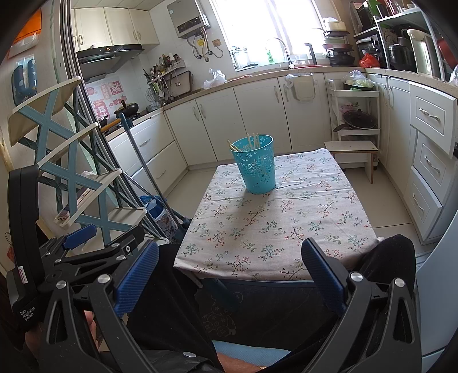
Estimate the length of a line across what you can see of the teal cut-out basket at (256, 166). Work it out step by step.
True size ≈ 11.1 cm
Edge pixels: (237, 165), (273, 163)
Size in the image = √((273 - 237)² + (165 - 163)²) = 36 px
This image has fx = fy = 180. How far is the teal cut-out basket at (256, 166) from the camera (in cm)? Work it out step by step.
Depth = focal length · true size / size in the image = 180 · 11.1 / 36 = 55.5 cm
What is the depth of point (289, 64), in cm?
130.2
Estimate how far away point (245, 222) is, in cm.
48.6
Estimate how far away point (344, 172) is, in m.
1.158
